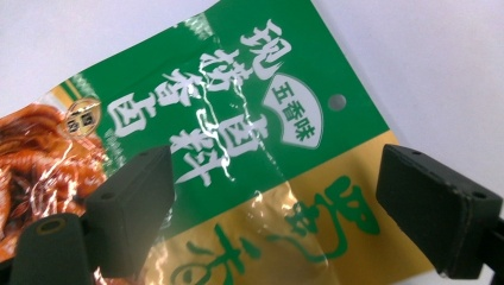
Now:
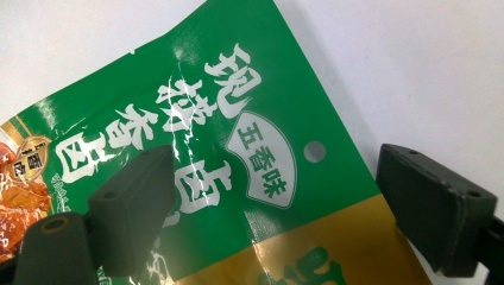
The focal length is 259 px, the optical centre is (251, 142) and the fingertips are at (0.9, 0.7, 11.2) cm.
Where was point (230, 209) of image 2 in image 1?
[267, 153]
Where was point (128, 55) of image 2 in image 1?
[171, 28]
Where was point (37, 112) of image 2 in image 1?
[88, 76]
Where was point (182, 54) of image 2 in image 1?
[220, 28]
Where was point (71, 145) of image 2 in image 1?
[123, 104]
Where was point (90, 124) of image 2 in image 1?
[140, 85]
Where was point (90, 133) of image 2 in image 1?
[141, 93]
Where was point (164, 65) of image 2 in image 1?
[204, 37]
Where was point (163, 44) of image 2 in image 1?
[203, 19]
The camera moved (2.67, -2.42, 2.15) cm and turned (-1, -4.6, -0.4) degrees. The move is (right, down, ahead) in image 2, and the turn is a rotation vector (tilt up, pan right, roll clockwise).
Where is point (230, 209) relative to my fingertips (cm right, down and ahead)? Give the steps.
In image 1: (267, 153)
Lens distortion: small
Without the rotation = (267, 153) rotated by (1, 4.6, 0.4) degrees = (288, 149)
Disparity in y = 149 - 209 = -60 px
Pixels from centre = 149 - 142 = 7 px
Depth = (focal length × move down - pixels from centre × move ahead) / disparity = (259 × (-2.42) - 7 × 2.15) / (-60) = (-626.78 - 15.05) / (-60) = -641.83 / (-60) = 10.7 cm
Right of the camera = (x - centre x) × depth / focal length = (230 - 251) × 10.7 / 259 = -0.9 cm
Down from the camera = (y - centre y) × depth / focal length = (209 - 142) × 10.7 / 259 = 2.8 cm
From the fingertips = (right, down, depth) - fingertips = (-0.9, 2.8, 10.7) - (0.9, 0.7, 11.2) = (-1.8, 2.1, -0.5) cm
Is that point where the fingertips would close? no
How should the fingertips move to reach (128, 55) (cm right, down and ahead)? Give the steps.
In image 1: (171, 28)
Lens distortion: small
Without the rotation = (171, 28) rotated by (1, 4.6, 0.4) degrees = (194, 25)
Disparity in x = 194 - 128 = 66 px
Pixels from centre = 194 - 251 = -57 px
Depth = (focal length × move right - pixels from centre × move ahead) / disparity = (259 × 2.67 - (-57) × 2.15) / 66 = (691.53 - (-122.55)) / 66 = 814.08 / 66 = 12.3 cm
Right of the camera = (x - centre x) × depth / focal length = (128 - 251) × 12.3 / 259 = -5.8 cm
Down from the camera = (y - centre y) × depth / focal length = (55 - 142) × 12.3 / 259 = -4.1 cm
From the fingertips = (right, down, depth) - fingertips = (-5.8, -4.1, 12.3) - (0.9, 0.7, 11.2) = (-6.7, -4.8, 1.1) cm
Is that point where the fingertips would close? no
